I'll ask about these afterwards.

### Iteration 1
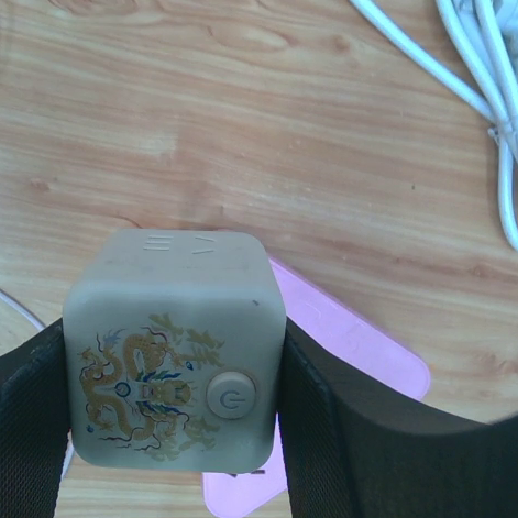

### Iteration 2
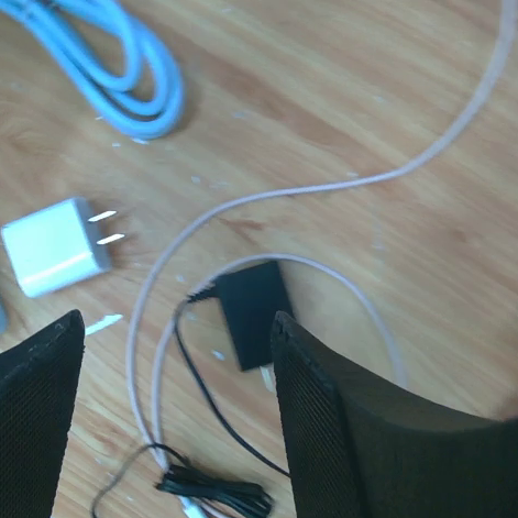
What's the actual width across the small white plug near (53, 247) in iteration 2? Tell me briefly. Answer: It's about 50 mm across.
